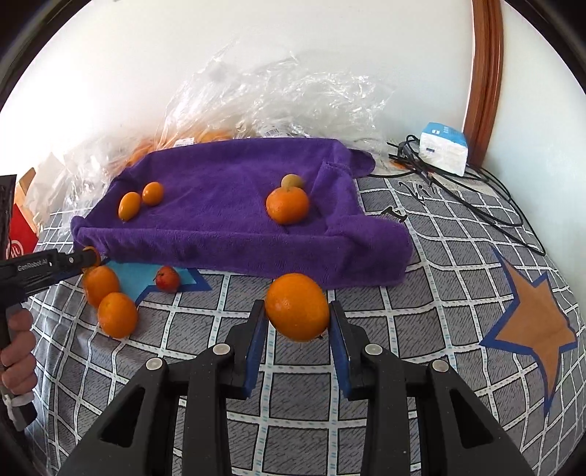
Is the spot at pixel x=157, y=263 farther from the camera than the spot at pixel x=244, y=358, or is it the other way around?
The spot at pixel x=157, y=263.

Say the depth of the spot at pixel x=463, y=212.
23.4 centimeters.

For this image, is the camera closer to the spot at pixel x=150, y=170 or not, when compared with the spot at pixel x=226, y=189? Write 1 for yes and 0 for no.
0

Quick check: how far is the spot at pixel x=150, y=170 from the spot at pixel x=157, y=263?
22.2 centimeters.

I'd like to know the distance between the spot at pixel x=244, y=358 and the spot at pixel x=226, y=189.
23.3 centimeters.

